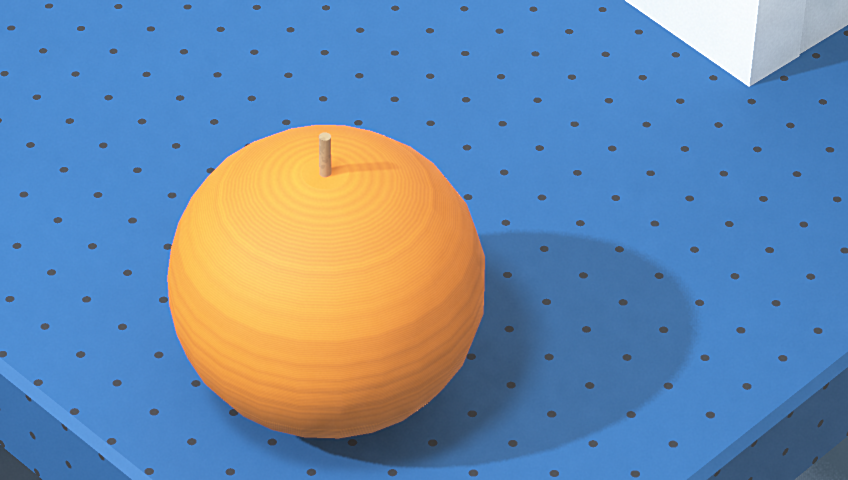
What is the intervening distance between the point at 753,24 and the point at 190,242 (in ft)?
0.556

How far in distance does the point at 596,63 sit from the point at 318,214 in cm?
14.9

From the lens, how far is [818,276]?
701 millimetres

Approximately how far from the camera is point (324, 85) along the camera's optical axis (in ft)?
2.452

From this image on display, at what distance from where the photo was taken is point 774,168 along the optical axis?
0.727m

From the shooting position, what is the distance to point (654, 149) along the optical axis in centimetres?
73.2

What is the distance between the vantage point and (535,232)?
2.332 ft

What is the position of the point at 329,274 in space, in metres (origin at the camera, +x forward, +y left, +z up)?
(0.621, 0.019, -0.007)

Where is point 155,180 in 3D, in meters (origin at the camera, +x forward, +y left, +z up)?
(0.722, 0.063, 0.014)

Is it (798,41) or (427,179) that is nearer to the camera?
(427,179)

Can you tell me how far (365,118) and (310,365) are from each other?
127mm

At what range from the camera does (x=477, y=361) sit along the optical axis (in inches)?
26.79

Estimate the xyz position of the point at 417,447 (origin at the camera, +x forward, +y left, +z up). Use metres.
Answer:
(0.662, 0.001, -0.045)

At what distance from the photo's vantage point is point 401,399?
637 mm

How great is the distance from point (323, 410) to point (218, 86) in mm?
138

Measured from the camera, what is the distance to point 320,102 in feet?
2.437

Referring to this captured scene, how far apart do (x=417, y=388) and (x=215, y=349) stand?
0.043 meters

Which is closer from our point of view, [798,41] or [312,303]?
[312,303]

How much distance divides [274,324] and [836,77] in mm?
192

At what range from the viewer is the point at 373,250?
24.54 inches
